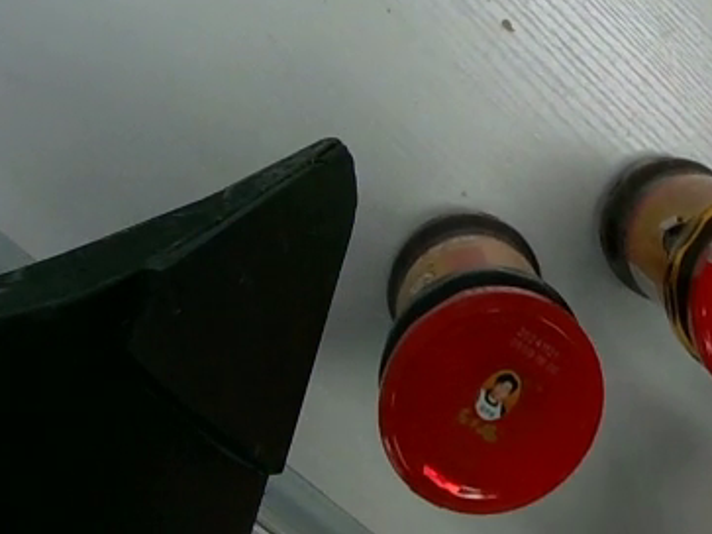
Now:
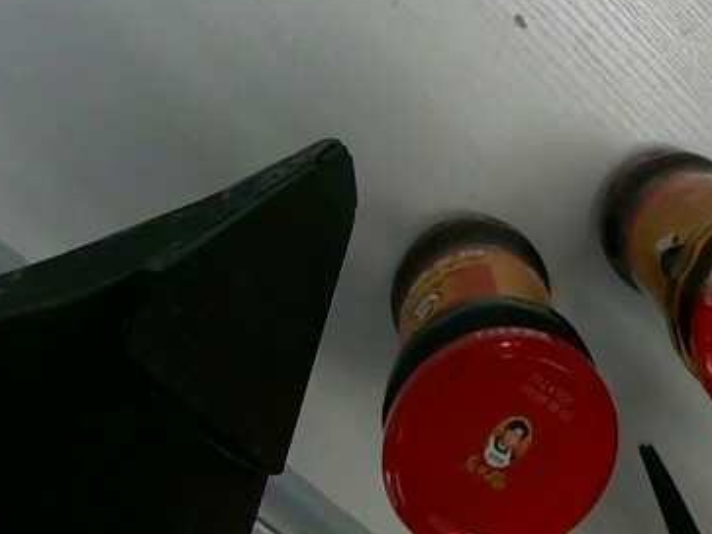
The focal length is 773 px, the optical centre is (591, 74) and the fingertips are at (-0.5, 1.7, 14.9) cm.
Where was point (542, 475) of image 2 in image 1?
[532, 427]
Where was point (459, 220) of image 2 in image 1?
[452, 215]
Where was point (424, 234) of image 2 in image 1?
[419, 228]
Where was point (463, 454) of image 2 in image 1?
[455, 407]
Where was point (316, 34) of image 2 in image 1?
[314, 41]
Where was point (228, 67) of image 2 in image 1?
[230, 74]
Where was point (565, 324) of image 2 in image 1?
[552, 291]
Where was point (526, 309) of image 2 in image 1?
[514, 275]
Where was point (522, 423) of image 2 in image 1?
[511, 376]
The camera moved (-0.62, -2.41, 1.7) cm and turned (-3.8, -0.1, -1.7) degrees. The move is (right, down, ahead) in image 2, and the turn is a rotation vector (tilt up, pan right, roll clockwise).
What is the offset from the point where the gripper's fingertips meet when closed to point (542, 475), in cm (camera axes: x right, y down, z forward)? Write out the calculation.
In image 1: (532, 427)
Lens distortion: small
With the camera's turn undone = (532, 427) rotated by (3.8, 0.1, 1.7) degrees = (526, 365)
Disparity in y = 365 - 475 = -110 px
Pixels from centre = 365 - 74 = 291 px
Depth = (focal length * move down - pixels from centre * move ahead) / disparity = (773 * (-2.41) - 291 * 1.7) / (-110) = (-1862.93 - 494.7) / (-110) = -2357.63 / (-110) = 21.4 cm
Right of the camera: about -1.4 cm
Down from the camera: about 11.2 cm
From the fingertips = (right, down, depth) - fingertips = (-1.4, 11.2, 21.4) - (-0.5, 1.7, 14.9) = (-0.9, 9.5, 6.5) cm
If I closed now, would that point be between the fingertips? no
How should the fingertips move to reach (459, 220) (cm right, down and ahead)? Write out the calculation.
In image 1: (452, 215)
Lens distortion: small
With the camera's turn undone = (452, 215) rotated by (3.8, 0.1, 1.7) degrees = (451, 158)
Disparity in y = 158 - 220 = -62 px
Pixels from centre = 158 - 74 = 84 px
Depth = (focal length * move down - pixels from centre * move ahead) / disparity = (773 * (-2.41) - 84 * 1.7) / (-62) = (-1862.93 - 142.8) / (-62) = -2005.73 / (-62) = 32.4 cm
Right of the camera = (x - centre x) * depth / focal length = (459 - 591) * 32.4 / 773 = -5.5 cm
Down from the camera = (y - centre y) * depth / focal length = (220 - 74) * 32.4 / 773 = 6.1 cm
From the fingertips = (right, down, depth) - fingertips = (-5.5, 6.1, 32.4) - (-0.5, 1.7, 14.9) = (-5.0, 4.4, 17.5) cm
If I closed now, would that point be between the fingertips? no
